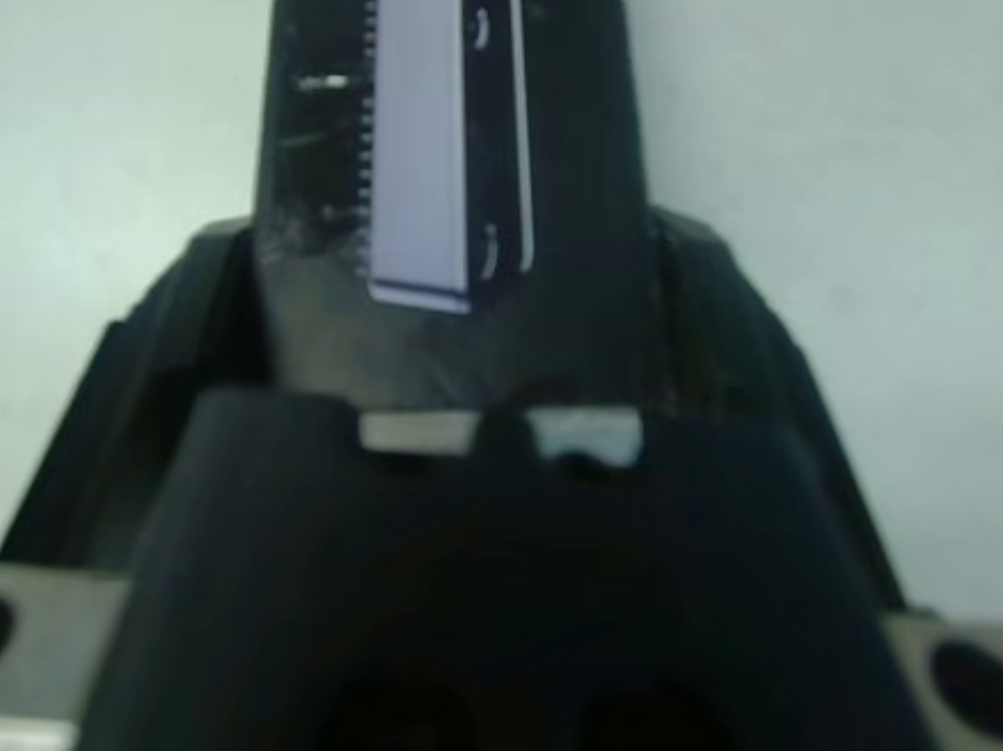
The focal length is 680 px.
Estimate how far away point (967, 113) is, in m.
0.145
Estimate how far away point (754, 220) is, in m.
0.141
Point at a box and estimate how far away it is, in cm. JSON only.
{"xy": [456, 253], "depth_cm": 9.2}
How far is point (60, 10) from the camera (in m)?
0.149
